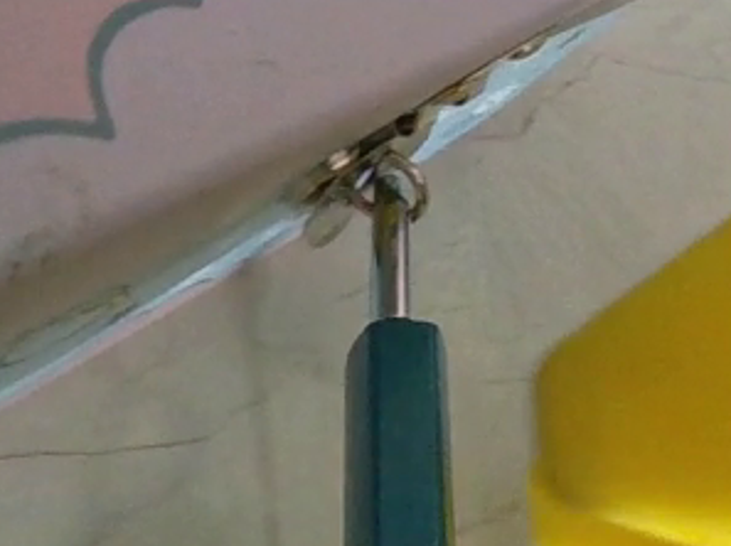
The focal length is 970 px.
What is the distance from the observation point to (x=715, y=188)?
0.821 feet

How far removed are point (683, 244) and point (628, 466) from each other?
156 millimetres

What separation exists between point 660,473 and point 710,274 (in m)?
0.018

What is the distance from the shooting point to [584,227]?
208mm

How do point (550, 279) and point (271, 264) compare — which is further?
point (550, 279)

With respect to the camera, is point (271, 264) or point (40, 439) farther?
point (271, 264)

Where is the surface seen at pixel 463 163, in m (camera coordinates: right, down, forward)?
(0.020, -0.022, 0.192)

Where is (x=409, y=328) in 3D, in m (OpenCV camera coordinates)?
(0.005, 0.006, 0.100)

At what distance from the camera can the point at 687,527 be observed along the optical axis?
0.260 ft

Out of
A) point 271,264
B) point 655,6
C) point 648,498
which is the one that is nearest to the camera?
point 648,498

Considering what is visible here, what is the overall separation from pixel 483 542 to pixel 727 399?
0.084 m

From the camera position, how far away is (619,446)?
0.086m

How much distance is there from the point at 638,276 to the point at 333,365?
9.0 centimetres

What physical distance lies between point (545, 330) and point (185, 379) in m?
0.078

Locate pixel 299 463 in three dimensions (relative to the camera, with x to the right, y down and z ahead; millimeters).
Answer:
(-10, 28, 141)

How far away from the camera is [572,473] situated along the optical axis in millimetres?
89

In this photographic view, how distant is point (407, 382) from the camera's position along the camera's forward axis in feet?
0.317

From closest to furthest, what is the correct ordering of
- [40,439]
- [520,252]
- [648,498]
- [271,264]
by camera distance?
[648,498], [40,439], [271,264], [520,252]

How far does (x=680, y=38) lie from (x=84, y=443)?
0.714 feet

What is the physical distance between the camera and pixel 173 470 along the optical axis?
0.424ft

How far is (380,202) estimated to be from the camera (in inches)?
4.35

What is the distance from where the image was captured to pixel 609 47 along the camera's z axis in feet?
0.813

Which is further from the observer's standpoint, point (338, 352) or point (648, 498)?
point (338, 352)
